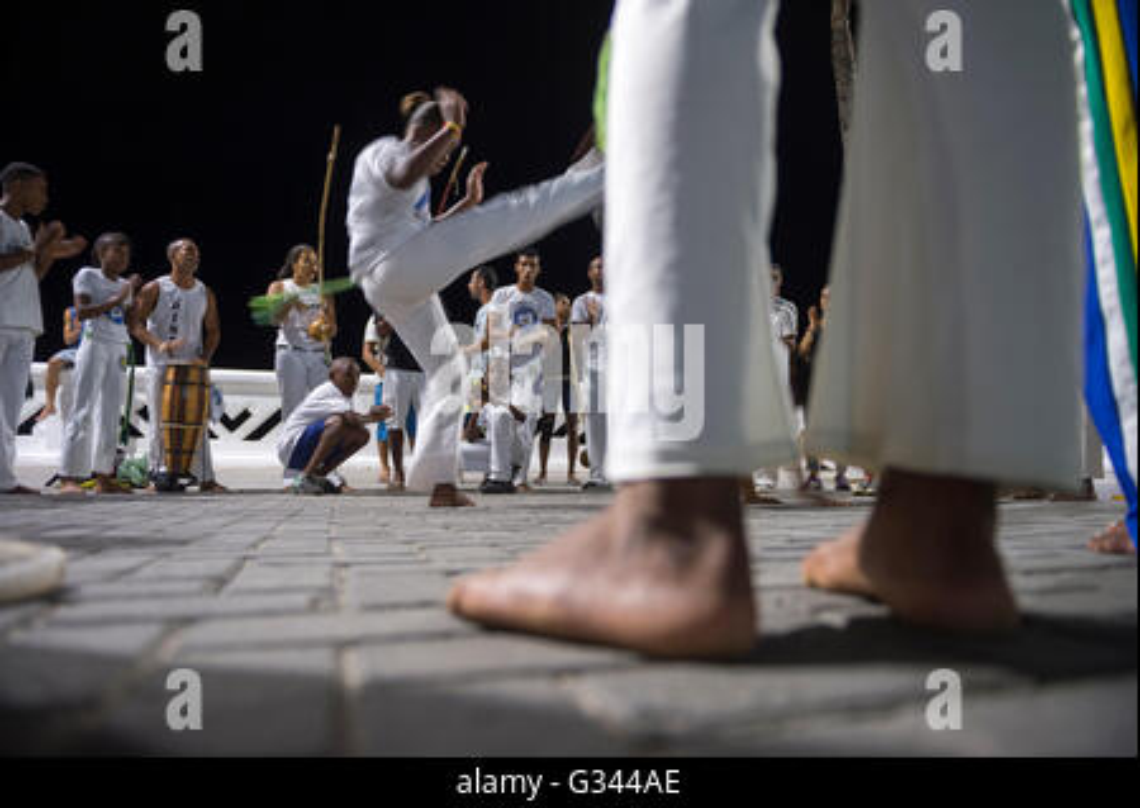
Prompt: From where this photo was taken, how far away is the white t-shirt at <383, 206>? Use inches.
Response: The range from the camera to the white t-shirt at <383, 206> is 168 inches.

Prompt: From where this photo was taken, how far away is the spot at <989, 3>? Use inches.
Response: The range from the camera to the spot at <989, 3> is 81 inches.

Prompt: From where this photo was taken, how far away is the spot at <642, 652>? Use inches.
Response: The range from the camera to the spot at <642, 652> is 75 inches.

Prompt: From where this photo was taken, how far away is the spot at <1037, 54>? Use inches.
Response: The range from the camera to the spot at <1037, 54> is 81 inches.

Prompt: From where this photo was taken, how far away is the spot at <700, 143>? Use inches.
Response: The range from the camera to the spot at <700, 143> is 77 inches.

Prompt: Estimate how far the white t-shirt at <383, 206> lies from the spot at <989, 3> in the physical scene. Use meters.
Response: The Euclidean distance from the spot at <989, 3> to the white t-shirt at <383, 206> measures 2.76 meters.

